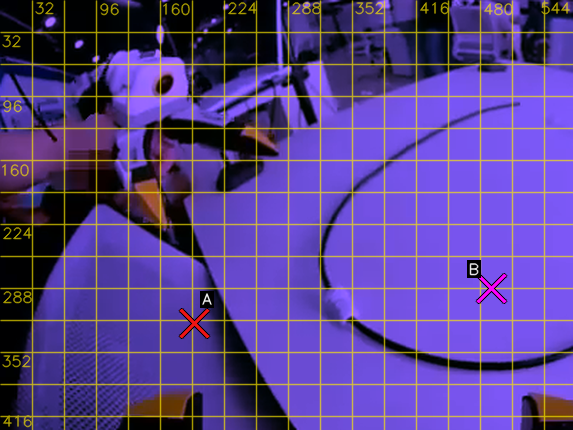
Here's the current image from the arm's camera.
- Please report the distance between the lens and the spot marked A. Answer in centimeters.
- 30.2 cm
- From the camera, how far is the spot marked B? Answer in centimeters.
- 20.0 cm
